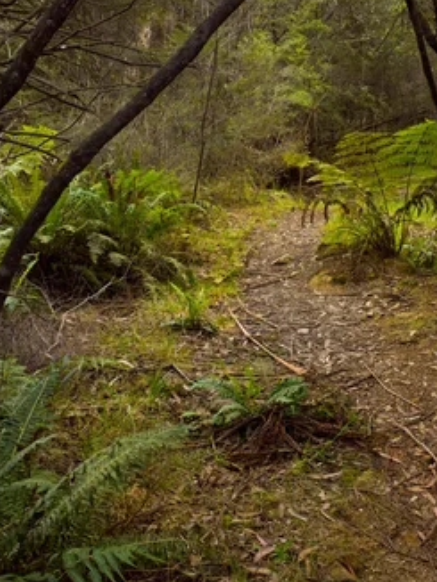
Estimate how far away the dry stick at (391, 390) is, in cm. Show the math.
Edges: (366, 368), (421, 410)
Physical size ≈ 41.0 cm
Size in the image = √((421 − 366)² + (410 − 368)²) = 69 px
Focal length ≈ 630 px
Distance from the camera = focal length × physical size / size in the image = 630 × 41.0 / 69 = 374.3 cm
